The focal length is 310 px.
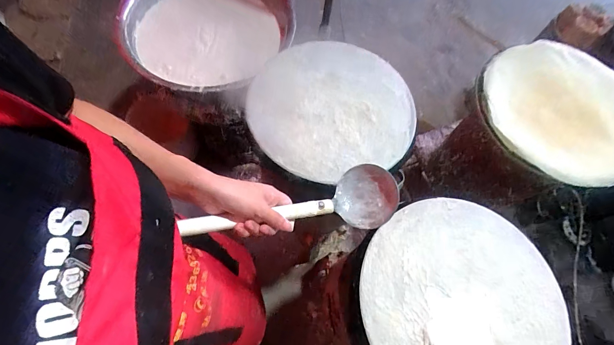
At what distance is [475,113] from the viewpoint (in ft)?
2.517

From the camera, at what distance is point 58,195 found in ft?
0.756

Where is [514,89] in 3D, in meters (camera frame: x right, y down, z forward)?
(0.471, -0.188, 0.704)

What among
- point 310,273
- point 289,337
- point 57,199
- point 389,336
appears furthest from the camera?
point 310,273

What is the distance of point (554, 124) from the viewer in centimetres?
70.2

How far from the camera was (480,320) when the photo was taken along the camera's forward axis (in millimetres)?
527

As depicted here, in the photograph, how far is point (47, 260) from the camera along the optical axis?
0.221 m

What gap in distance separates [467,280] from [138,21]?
1.266m

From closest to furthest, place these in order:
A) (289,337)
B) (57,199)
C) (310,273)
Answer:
(57,199)
(289,337)
(310,273)

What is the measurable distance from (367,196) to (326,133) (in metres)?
0.231

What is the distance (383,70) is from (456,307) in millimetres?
581

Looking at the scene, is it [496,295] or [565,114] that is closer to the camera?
[496,295]

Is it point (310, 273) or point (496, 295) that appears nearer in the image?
point (496, 295)

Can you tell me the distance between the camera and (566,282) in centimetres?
100.1

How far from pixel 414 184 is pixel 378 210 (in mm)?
707

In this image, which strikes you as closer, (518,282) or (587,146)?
(518,282)

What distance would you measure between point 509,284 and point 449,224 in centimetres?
14.2

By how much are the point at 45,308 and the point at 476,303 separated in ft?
1.931

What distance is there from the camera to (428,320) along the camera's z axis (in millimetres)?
521

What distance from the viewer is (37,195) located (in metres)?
0.222

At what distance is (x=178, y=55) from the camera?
3.672 feet

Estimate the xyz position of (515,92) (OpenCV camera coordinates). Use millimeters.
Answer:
(472, -181, 702)

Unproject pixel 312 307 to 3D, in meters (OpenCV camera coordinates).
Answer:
(0.022, 0.553, 1.273)
